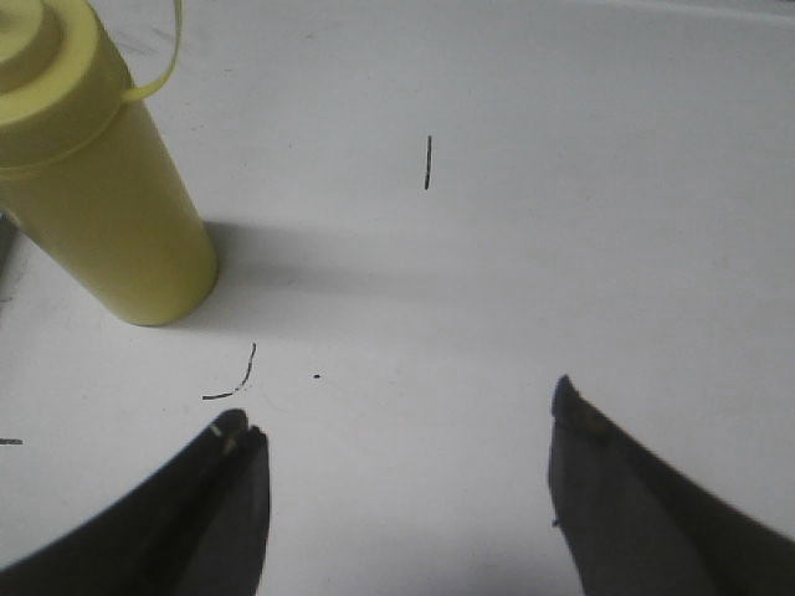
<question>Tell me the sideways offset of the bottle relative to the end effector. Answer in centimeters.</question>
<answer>left 10.5 centimetres</answer>
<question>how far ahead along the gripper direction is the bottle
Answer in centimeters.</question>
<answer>10.7 centimetres</answer>
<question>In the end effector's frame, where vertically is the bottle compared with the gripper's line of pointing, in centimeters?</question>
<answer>up 2.8 centimetres</answer>
